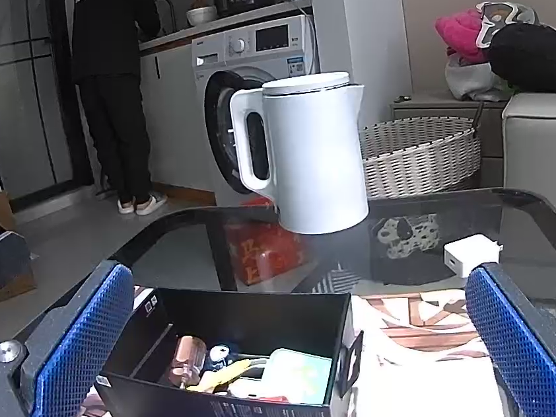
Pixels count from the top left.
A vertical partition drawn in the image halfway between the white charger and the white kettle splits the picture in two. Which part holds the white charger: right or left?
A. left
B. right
B.
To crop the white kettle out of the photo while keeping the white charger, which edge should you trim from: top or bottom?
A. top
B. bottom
A.
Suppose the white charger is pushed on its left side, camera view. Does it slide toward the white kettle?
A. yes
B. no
B.
